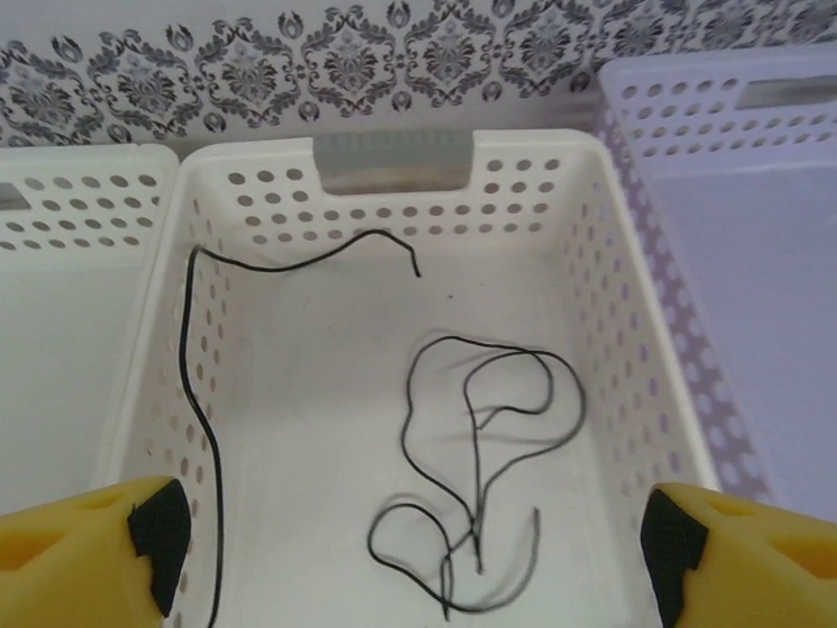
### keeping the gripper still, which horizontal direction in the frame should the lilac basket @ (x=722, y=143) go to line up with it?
left

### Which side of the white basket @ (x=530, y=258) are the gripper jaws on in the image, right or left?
left

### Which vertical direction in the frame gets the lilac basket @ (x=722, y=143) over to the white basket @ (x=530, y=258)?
down

